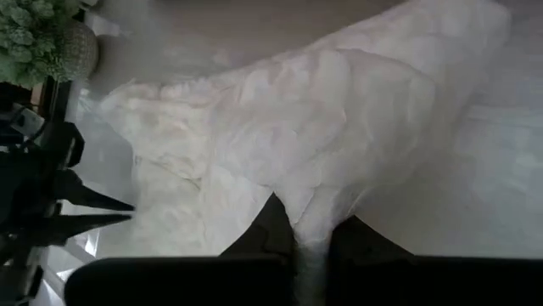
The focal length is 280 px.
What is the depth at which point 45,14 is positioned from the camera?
344 millimetres

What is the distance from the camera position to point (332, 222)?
0.08 m

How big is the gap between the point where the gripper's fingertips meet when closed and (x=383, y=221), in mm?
131

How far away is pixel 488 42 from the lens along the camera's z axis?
0.18m

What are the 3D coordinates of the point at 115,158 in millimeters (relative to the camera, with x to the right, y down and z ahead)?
(-230, 7, 397)

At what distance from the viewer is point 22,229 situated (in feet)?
0.87

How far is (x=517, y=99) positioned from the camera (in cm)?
16.9

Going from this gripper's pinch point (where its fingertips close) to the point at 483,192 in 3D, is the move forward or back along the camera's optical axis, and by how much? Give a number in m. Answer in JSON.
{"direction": "forward", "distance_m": 0.069}

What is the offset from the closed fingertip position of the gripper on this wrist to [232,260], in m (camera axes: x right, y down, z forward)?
(-0.016, -0.005, -0.074)

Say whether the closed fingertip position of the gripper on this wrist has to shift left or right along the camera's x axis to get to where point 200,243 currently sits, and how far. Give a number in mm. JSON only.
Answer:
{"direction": "left", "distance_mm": 84}

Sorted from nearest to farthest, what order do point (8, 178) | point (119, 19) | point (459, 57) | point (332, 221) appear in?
point (332, 221), point (459, 57), point (8, 178), point (119, 19)

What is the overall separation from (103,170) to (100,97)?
0.12 meters

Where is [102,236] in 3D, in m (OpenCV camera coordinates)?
(-0.245, 0.119, 0.390)

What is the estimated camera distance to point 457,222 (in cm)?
18.5

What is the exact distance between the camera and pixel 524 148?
16.7 cm

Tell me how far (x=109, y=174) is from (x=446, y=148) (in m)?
0.42

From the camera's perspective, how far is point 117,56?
431 millimetres

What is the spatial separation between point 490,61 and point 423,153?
73 millimetres

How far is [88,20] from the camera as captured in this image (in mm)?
482

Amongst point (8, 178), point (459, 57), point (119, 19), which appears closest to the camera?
point (459, 57)

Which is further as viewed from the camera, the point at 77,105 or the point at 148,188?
the point at 77,105

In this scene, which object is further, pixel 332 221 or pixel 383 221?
pixel 383 221

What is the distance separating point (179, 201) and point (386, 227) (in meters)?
0.21

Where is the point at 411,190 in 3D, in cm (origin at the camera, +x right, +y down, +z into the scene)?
(10.3, 2.7, 20.3)

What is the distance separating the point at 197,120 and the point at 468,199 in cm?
23.9

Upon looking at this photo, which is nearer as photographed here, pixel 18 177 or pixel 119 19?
pixel 18 177

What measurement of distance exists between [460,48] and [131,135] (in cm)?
32.5
